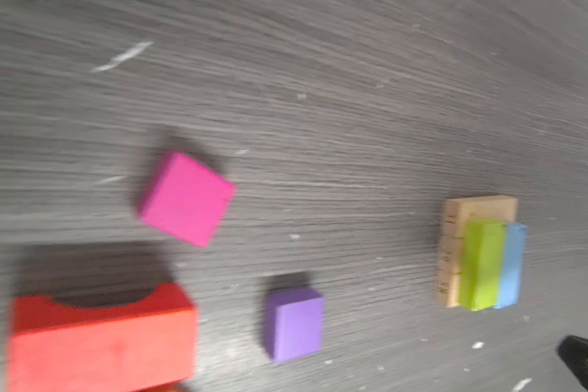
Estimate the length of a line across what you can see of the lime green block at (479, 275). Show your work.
Real span ≈ 6.1 cm
Endpoints: (476, 310), (486, 220)
Span in pixels = √((486 - 476)² + (310 - 220)²) = 91 px
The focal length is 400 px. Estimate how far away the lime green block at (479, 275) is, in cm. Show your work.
Depth = focal length × real span / span in pixels = 400 × 6.1 / 91 = 26.8 cm
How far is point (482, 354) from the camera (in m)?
0.36
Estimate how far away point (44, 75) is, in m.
0.14
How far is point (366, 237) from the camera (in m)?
0.25
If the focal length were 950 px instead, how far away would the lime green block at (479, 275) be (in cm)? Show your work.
Depth = focal length × real span / span in pixels = 950 × 6.1 / 91 = 63.7 cm
